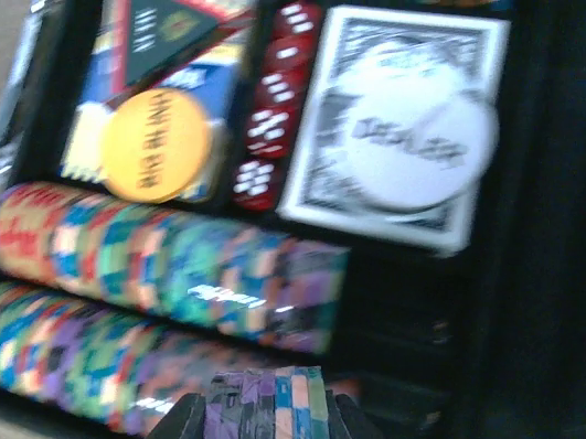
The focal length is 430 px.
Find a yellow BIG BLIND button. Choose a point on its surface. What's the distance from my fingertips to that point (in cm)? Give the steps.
Where the fingertips would meet: pixel (264, 420), depth: about 9.5 cm
Yellow BIG BLIND button: pixel (155, 148), depth: about 17.1 cm
Forward = object depth - fingertip depth = 17.1 - 9.5 = 7.6 cm
Right of the fingertips: about -4.2 cm
Down from the fingertips: about -8.1 cm
Distance = sqrt(forward^2 + right^2 + down^2) = sqrt(7.6^2 + (-4.2)^2 + (-8.1)^2) = 11.9 cm
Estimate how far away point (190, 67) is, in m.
0.176
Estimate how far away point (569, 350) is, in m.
0.128
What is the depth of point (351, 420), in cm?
7.8
